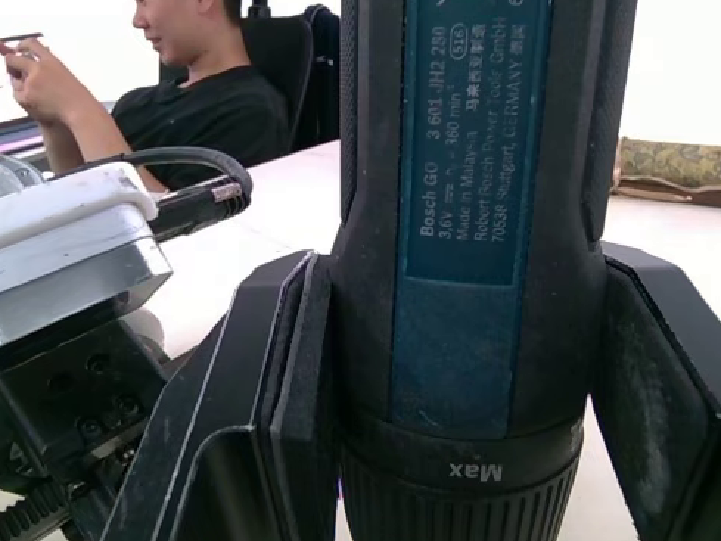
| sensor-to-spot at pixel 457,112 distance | 0.063 m |
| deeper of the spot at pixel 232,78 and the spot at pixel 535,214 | The spot at pixel 232,78 |
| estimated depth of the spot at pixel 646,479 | 0.066 m |
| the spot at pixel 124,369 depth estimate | 0.147 m |
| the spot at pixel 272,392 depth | 0.062 m |
